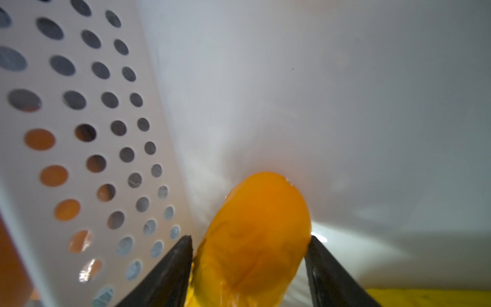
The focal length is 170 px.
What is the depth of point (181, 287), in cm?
8.3
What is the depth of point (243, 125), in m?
0.10
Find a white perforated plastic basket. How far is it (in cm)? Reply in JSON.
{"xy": [75, 64], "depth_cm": 7.9}
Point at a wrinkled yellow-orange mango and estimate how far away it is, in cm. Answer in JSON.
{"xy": [251, 252], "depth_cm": 7.3}
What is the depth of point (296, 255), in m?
0.08
